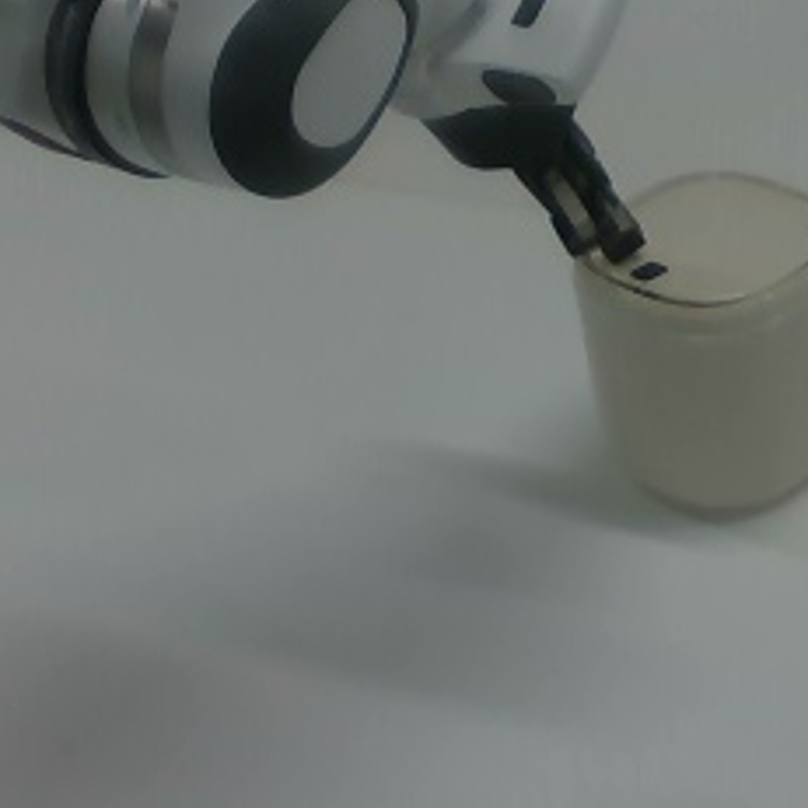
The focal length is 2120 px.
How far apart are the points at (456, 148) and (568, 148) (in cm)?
6.1
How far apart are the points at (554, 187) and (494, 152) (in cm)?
3.9
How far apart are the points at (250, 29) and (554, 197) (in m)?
0.230
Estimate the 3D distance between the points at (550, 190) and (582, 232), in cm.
2.5
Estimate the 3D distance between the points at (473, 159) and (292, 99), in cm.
17.7
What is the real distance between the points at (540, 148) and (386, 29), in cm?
15.0
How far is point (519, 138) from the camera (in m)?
0.966
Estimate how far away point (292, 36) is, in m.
0.814
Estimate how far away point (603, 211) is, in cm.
99.3
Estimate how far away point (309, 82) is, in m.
0.821
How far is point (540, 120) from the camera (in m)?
0.965
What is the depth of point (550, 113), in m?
0.967
